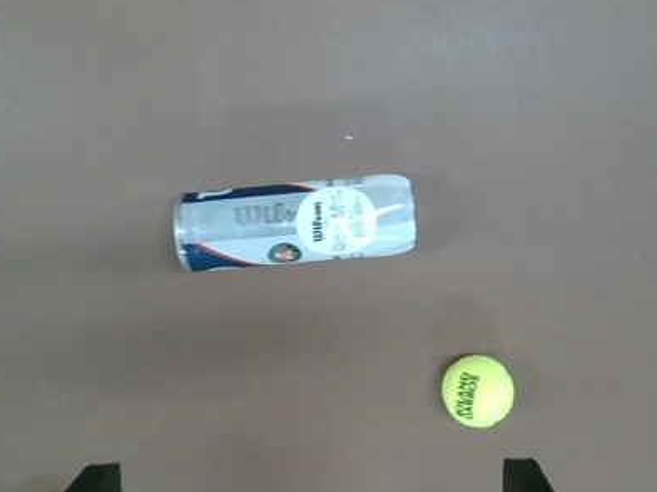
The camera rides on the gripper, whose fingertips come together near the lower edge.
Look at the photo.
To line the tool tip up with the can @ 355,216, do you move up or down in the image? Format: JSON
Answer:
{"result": "up"}
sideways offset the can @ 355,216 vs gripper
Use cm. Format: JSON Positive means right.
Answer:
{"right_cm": 1.3}
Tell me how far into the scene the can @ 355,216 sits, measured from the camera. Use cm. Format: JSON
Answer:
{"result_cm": 57.1}
